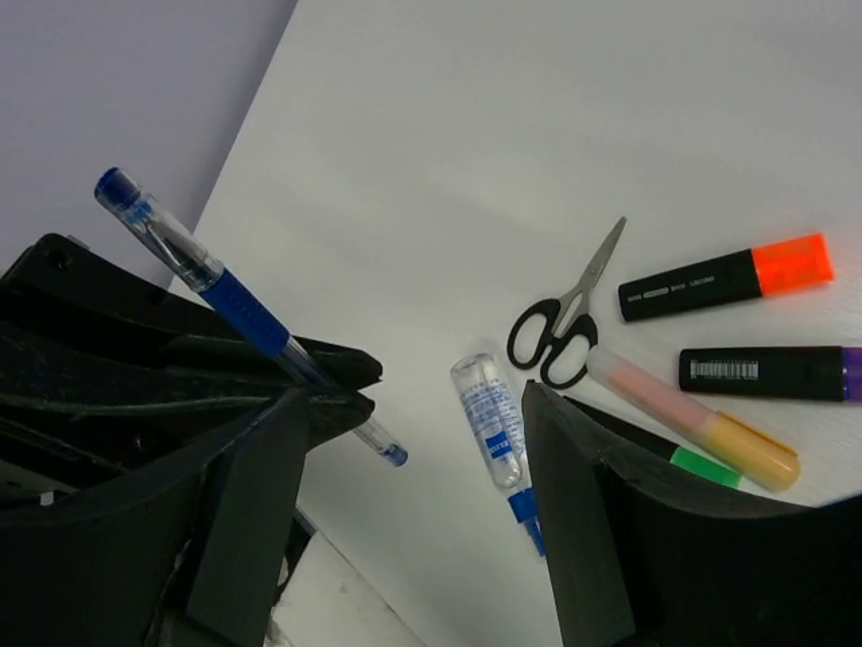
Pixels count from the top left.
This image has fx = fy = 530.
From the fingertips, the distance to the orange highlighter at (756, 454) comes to 20.2 centimetres.
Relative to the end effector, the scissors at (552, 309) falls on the right.
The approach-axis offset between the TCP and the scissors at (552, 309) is 15.2 centimetres.
